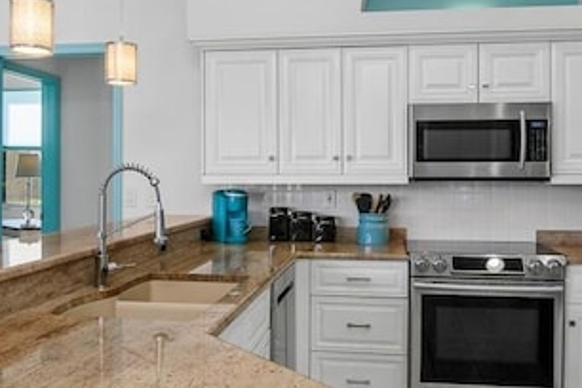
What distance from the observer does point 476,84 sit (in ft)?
11.2

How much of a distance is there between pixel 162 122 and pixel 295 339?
175cm

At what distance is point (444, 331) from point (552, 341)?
1.76ft

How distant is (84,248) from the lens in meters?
2.33

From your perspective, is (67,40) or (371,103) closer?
(371,103)

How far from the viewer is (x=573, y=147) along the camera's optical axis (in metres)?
3.36

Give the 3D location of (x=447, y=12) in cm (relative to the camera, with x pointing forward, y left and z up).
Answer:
(335, -87, 101)

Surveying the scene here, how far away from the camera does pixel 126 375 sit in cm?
130

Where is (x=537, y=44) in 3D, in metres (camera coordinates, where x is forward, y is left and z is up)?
(3.37, -1.38, 0.84)

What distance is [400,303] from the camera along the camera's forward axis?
10.8 feet

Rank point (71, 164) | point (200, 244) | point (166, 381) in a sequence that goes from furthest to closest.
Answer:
point (71, 164), point (200, 244), point (166, 381)

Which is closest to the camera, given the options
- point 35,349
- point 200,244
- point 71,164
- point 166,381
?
point 166,381

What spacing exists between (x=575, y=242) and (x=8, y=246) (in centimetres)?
304

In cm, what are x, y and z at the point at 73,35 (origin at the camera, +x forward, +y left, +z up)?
(422, 148, 109)

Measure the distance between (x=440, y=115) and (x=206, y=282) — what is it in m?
1.67

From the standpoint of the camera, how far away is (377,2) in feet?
12.6

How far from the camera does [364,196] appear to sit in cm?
370

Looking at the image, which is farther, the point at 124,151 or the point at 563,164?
the point at 124,151

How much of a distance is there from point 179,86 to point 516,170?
2211 millimetres

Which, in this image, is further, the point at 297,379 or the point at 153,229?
the point at 153,229

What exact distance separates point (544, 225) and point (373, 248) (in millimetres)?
1095

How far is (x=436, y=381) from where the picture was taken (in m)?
3.21

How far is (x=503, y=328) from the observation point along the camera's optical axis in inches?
124
